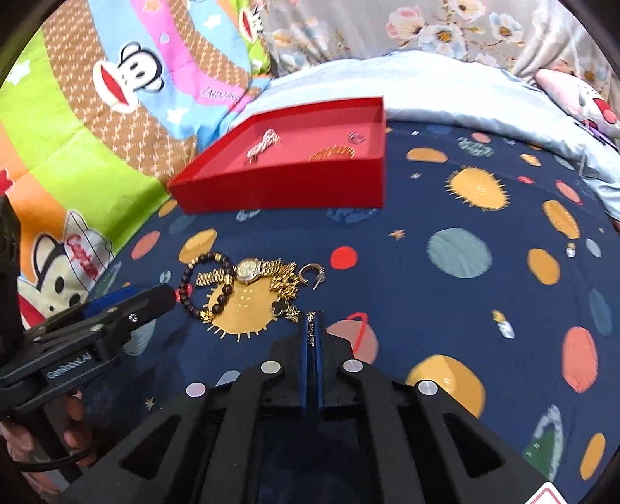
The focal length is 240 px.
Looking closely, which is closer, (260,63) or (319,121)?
(319,121)

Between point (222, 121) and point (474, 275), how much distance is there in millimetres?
518

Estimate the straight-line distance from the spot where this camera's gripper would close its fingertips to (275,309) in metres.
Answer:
0.038

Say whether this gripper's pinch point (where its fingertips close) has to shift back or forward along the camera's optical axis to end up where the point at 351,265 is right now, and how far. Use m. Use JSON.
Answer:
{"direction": "forward", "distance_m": 0.038}

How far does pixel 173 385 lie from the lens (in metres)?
0.131

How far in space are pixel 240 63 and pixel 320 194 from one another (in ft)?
2.333

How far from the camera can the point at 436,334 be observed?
0.121 meters

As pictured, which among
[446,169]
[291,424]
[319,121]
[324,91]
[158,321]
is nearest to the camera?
[291,424]

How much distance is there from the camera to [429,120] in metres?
0.301

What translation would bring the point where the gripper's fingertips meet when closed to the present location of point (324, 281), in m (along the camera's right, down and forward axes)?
(0.008, -0.023, 0.035)

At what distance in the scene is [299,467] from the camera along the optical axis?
89mm

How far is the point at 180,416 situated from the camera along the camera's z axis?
52 mm

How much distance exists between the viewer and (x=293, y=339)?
0.322 feet

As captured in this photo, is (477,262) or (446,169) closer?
(477,262)

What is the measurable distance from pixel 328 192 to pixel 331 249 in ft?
0.170

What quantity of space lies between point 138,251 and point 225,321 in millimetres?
196

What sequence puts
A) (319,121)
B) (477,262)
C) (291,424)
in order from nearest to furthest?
(291,424), (477,262), (319,121)

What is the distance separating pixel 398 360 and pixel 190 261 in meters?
0.198

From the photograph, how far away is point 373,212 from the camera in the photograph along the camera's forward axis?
19.6 centimetres

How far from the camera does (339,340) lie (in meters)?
0.098

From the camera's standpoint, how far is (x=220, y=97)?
1.558 ft

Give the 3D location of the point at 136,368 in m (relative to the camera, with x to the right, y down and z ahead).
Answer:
(-0.145, 0.088, 0.144)

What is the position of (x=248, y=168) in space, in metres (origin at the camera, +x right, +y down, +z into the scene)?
(-0.056, -0.082, 0.197)

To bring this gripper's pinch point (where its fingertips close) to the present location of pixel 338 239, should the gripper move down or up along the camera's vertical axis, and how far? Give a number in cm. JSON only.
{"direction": "up", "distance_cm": 5.4}

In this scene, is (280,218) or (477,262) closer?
(477,262)

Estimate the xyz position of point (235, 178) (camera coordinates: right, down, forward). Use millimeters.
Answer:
(-72, -78, 210)

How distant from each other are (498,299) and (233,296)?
18.8 centimetres
